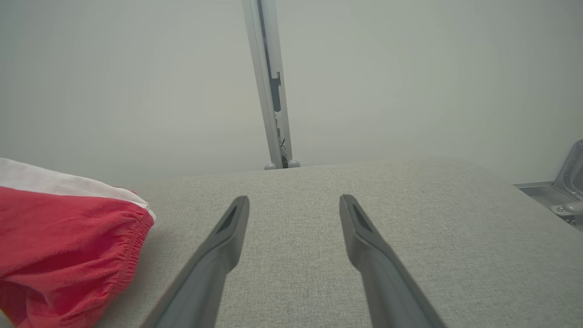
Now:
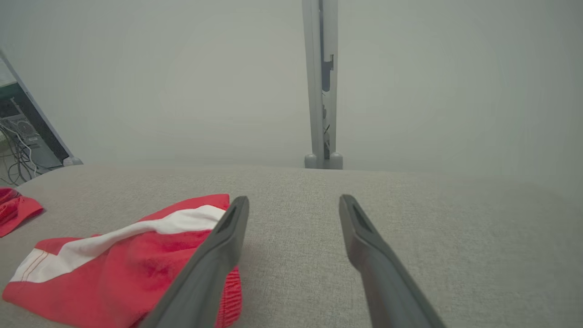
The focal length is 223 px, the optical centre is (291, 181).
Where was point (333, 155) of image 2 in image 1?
[291, 162]
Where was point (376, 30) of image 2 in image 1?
[313, 51]
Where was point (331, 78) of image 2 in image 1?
[280, 93]
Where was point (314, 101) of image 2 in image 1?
[267, 115]
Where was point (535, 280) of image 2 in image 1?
[457, 217]
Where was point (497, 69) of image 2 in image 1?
[411, 77]
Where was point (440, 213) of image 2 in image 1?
[381, 184]
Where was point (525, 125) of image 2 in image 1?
[441, 120]
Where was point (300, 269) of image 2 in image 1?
[272, 240]
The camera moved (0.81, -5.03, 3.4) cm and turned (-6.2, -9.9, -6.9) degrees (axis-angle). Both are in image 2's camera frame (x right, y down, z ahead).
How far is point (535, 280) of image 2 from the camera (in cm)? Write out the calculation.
Same point in image 1: (457, 217)
Lens distortion: too large to triangulate
Depth by eye ≈ 19.8 cm
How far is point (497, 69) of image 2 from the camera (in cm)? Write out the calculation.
Same point in image 1: (411, 77)
Lens distortion: too large to triangulate
Depth by eye ≈ 46.5 cm
